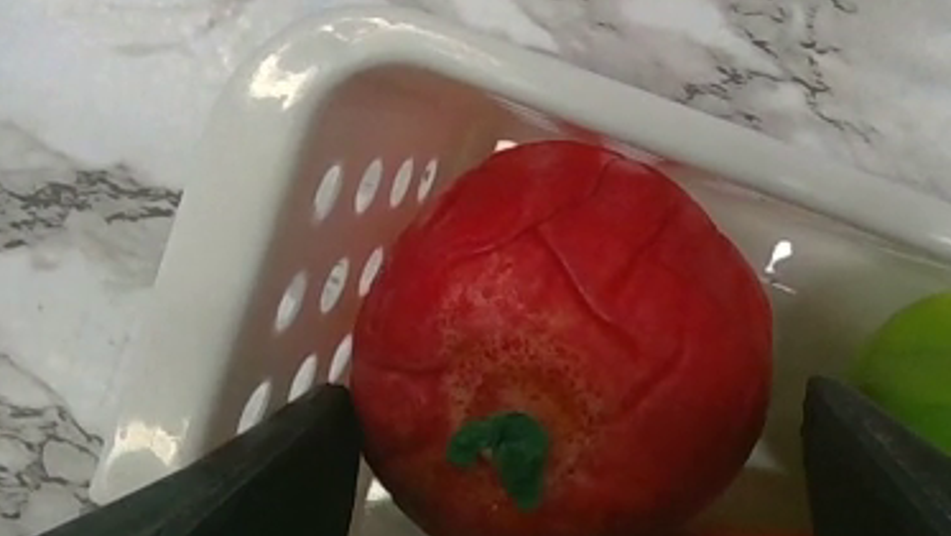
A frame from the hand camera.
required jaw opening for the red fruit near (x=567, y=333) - 5.7 cm
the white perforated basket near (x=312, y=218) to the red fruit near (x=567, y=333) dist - 3.6 cm
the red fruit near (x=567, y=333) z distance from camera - 12.5 cm
